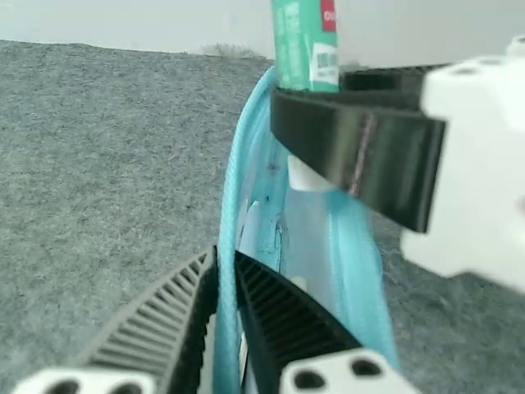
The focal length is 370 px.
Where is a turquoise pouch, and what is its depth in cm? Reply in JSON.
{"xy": [336, 245], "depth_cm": 12.5}
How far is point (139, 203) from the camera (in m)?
0.370
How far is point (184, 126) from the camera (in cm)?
44.8
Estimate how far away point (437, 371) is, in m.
0.284
